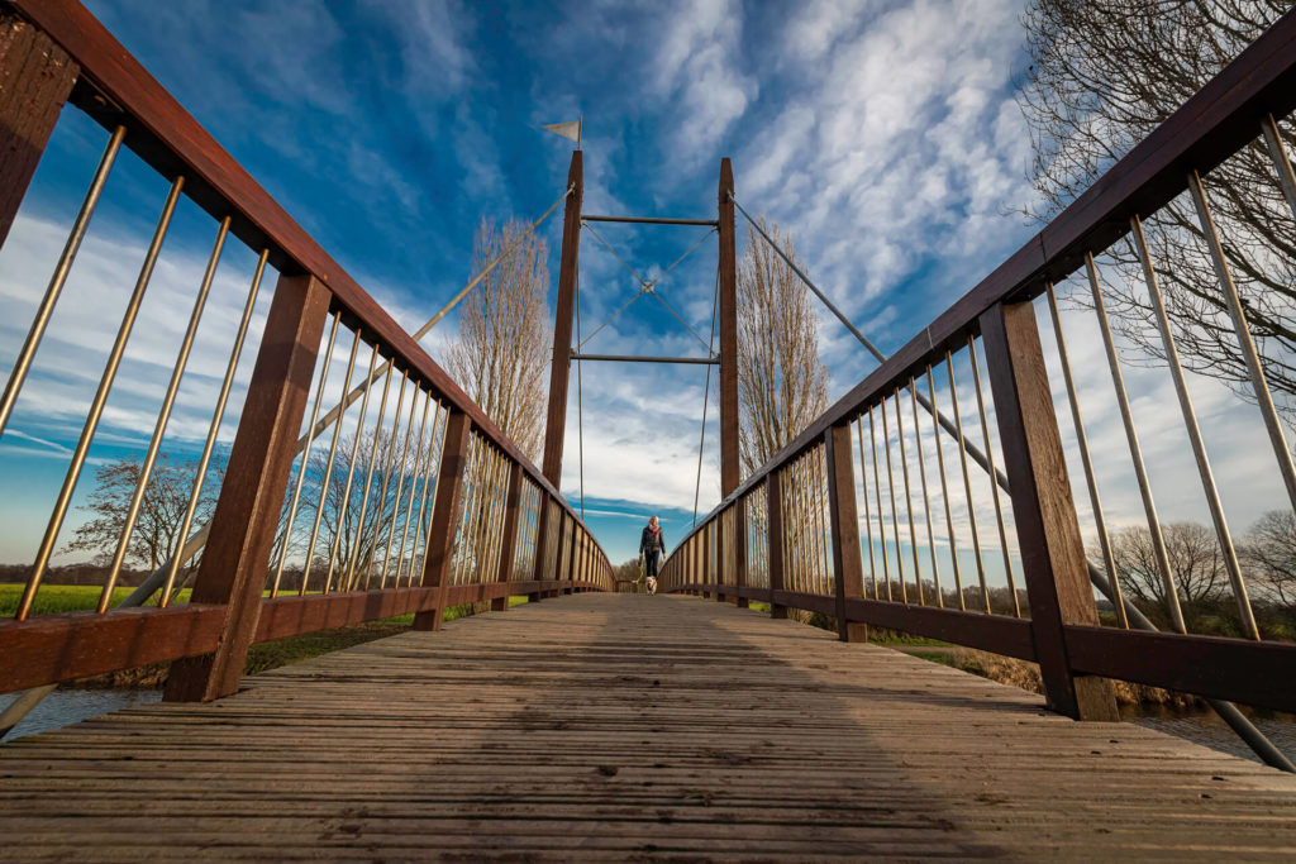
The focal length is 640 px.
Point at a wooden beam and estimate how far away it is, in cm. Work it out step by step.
Location: (256, 486)
Edge pixels: (201, 700), (306, 276)
Apparent span = sqrt((306 - 201)**2 + (700 - 276)**2) = 437 px
Physical span ~ 97.0 cm
Depth = focal length * physical span / apparent span = 640 * 97.0 / 437 = 142.1 cm
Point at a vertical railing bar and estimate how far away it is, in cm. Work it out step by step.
Location: (100, 402)
Edge pixels: (18, 616), (181, 177)
Apparent span = sqrt((181 - 18)**2 + (616 - 177)**2) = 468 px
Physical span ~ 89.9 cm
Depth = focal length * physical span / apparent span = 640 * 89.9 / 468 = 122.9 cm
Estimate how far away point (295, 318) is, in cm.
147.1
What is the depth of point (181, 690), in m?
1.348
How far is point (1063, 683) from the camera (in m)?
1.409
